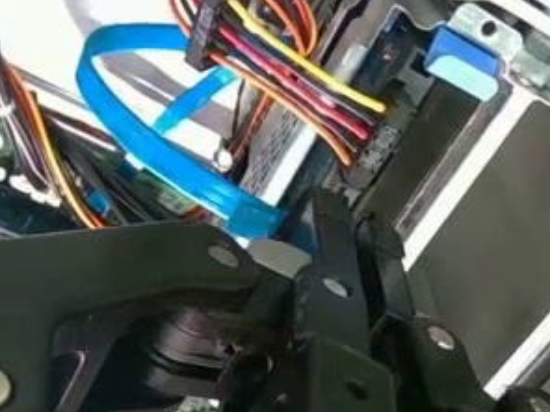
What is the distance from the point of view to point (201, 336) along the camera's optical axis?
107 mm

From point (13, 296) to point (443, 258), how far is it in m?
0.252

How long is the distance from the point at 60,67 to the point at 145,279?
0.259 meters

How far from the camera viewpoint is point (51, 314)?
0.270 ft

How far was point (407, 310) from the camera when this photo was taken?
0.129 metres

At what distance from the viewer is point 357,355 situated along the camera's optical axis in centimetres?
9.6

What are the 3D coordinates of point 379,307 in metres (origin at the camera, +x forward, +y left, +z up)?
(0.132, -0.019, -0.018)

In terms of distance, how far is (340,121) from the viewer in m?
0.177

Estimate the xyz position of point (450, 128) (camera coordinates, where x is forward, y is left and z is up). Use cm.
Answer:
(18.2, -4.3, 1.9)

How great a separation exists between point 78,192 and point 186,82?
0.077 metres

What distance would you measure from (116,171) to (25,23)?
0.087 meters

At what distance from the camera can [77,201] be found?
11.40 inches

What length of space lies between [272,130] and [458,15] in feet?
0.285

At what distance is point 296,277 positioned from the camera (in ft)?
0.405

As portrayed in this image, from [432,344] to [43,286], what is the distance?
0.064 m

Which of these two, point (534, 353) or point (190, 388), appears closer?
point (190, 388)

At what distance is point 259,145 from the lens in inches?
9.78

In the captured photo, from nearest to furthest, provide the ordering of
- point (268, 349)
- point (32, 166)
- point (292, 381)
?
point (292, 381) < point (268, 349) < point (32, 166)

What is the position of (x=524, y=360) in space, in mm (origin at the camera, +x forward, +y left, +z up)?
(195, -68, -42)

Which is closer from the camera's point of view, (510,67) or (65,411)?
(65,411)

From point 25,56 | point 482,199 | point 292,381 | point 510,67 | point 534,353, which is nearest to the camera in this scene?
point 292,381

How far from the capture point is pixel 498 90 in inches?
7.01

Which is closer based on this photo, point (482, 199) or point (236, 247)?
point (236, 247)
